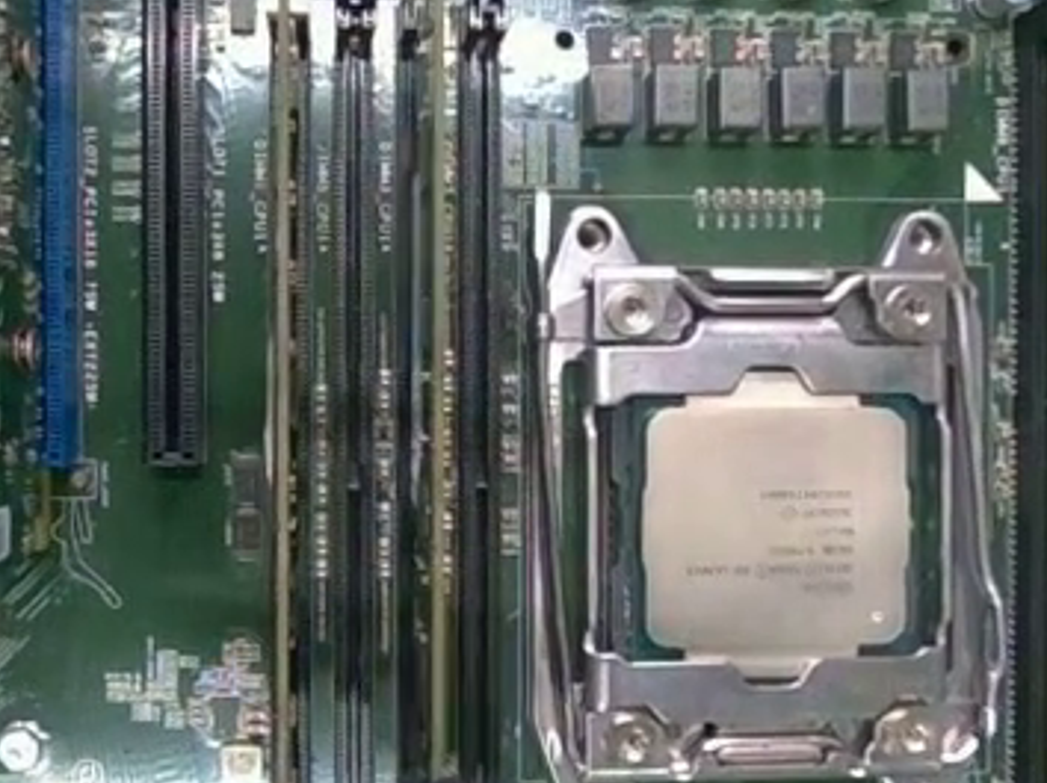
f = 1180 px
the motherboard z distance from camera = 19.0 cm
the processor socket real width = 4.4 cm
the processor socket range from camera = 18.8 cm
